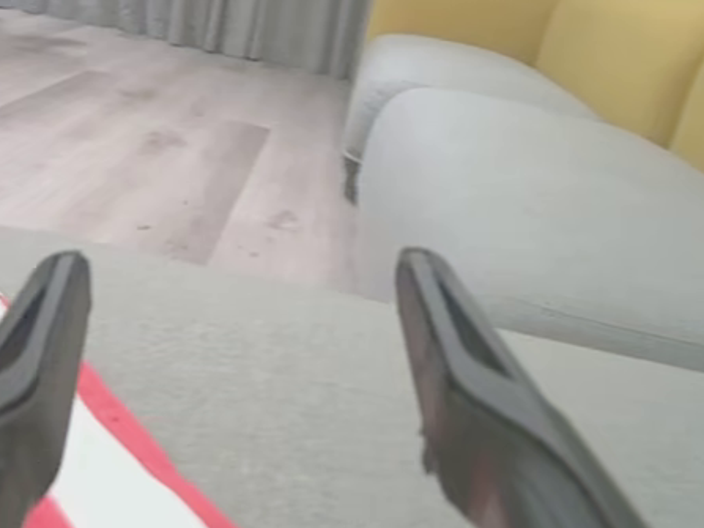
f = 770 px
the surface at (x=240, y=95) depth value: 281.3 centimeters
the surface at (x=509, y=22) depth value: 281.1 centimeters
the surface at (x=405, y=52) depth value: 220.6 centimeters
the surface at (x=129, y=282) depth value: 44.1 centimeters
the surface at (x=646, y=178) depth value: 112.6 centimeters
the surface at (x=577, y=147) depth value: 124.2 centimeters
